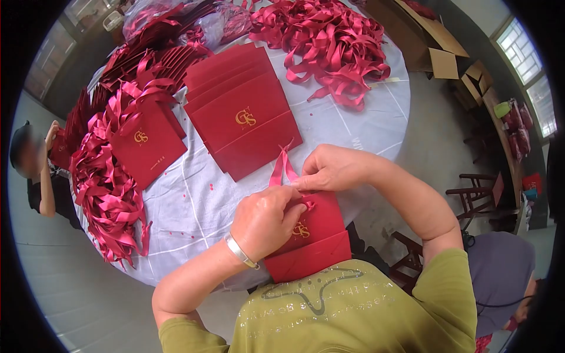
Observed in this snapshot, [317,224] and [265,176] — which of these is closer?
[317,224]

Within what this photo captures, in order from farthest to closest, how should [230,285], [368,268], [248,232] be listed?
[230,285]
[368,268]
[248,232]

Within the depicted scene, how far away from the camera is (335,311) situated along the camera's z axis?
18.8 cm

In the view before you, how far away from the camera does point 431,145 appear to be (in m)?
1.37

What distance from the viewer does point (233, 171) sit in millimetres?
299

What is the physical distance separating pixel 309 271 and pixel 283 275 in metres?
0.04

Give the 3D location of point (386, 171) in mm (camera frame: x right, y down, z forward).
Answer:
(131, -9, 213)

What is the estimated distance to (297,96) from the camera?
33.8 centimetres

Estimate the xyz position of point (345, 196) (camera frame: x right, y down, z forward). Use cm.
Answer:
(9.5, 3.0, 28.4)

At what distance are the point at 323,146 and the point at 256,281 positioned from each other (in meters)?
0.25

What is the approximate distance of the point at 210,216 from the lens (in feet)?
0.97

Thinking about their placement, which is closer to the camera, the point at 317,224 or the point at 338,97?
the point at 317,224

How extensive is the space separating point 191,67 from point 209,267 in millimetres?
335

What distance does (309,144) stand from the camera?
319 millimetres

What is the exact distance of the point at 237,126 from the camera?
263mm

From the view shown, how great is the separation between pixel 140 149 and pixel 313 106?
363mm

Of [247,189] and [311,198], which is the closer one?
[311,198]

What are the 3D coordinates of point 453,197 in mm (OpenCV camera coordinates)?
(1717, 189, 1254)

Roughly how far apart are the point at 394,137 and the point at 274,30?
379 millimetres

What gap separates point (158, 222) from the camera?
288 mm

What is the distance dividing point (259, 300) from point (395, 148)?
37.7 centimetres

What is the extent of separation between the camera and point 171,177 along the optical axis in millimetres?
303

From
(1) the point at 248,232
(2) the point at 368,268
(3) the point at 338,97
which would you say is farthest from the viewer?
(3) the point at 338,97
